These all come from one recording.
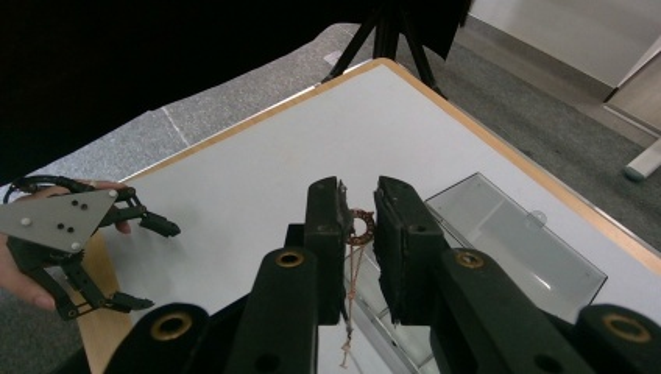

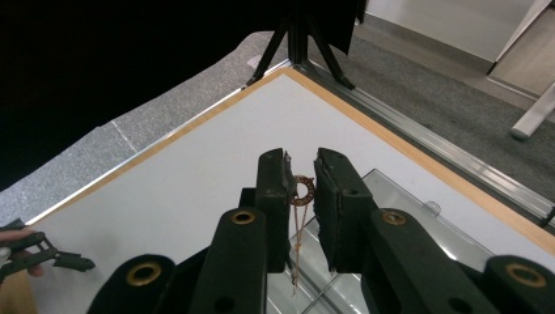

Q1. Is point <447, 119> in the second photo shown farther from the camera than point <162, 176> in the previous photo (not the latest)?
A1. yes

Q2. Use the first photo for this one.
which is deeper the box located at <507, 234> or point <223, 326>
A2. the box located at <507, 234>

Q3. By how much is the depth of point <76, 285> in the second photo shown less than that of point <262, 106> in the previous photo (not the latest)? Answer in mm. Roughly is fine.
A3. 1166 millimetres

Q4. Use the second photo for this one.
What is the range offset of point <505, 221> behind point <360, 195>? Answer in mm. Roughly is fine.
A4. 296 millimetres

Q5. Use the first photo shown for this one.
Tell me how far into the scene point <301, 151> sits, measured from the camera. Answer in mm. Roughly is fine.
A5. 489 millimetres

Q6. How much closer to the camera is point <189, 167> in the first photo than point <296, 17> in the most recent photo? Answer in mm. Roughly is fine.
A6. 922 millimetres

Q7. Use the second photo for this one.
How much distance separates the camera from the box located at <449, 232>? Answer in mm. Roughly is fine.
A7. 361 millimetres

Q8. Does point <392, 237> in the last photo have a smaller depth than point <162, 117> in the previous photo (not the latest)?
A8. yes

